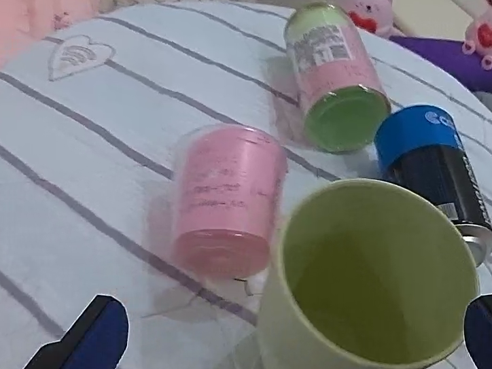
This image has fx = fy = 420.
<question>Is the width of the pink container at (228, 172) larger than 10 centimetres? Format: JSON</question>
<answer>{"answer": false}</answer>
<question>In terms of the image's left and right, which way does the pale green cup at (372, 283) go to reach the pink container at (228, 172)? Format: JSON</question>
<answer>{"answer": "left"}</answer>
<question>Is the pale green cup at (372, 283) down or up from the pink container at (228, 172), going by the image? Format: JSON</question>
<answer>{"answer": "down"}</answer>
